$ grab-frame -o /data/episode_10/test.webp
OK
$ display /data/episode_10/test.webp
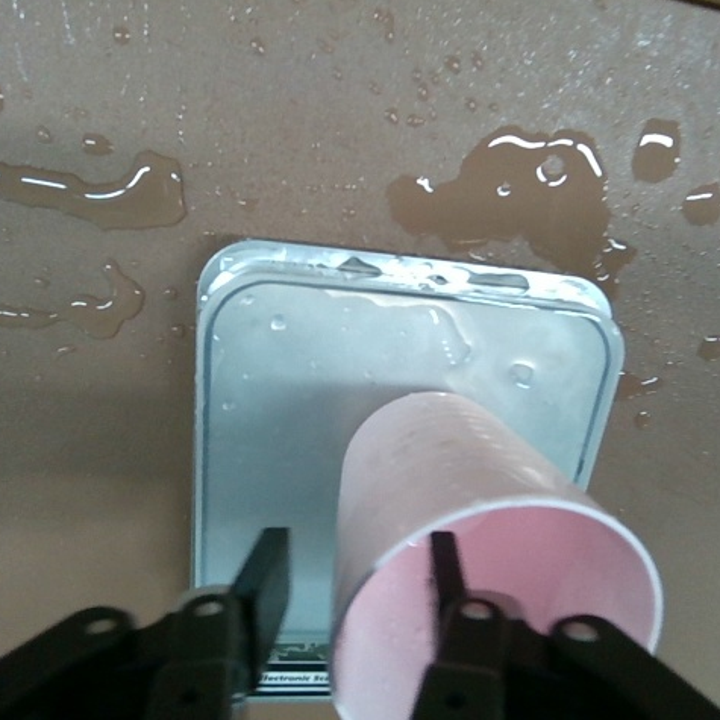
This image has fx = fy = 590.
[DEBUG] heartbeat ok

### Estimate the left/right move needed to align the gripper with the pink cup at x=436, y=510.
Right 0.02 m.

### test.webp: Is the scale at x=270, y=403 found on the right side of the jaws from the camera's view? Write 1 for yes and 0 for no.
0

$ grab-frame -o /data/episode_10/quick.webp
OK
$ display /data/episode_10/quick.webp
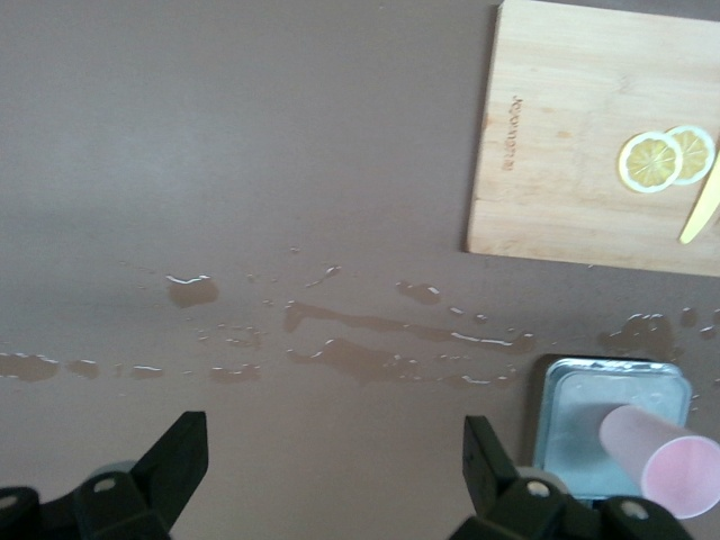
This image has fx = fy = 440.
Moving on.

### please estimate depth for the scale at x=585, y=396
Roughly 0.45 m.

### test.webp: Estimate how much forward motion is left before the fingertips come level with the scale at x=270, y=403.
Roughly 0.03 m.

